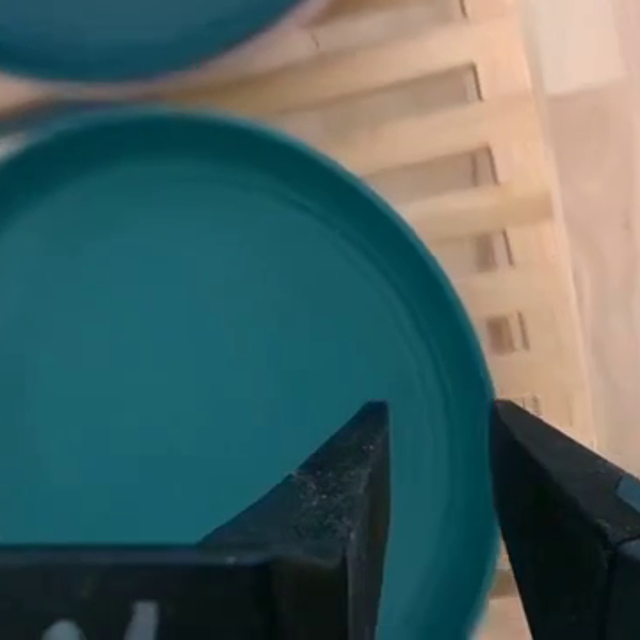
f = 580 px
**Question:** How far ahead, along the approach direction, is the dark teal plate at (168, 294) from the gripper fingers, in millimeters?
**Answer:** 75 millimeters

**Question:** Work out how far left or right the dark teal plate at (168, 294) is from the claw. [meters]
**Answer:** left 0.080 meters

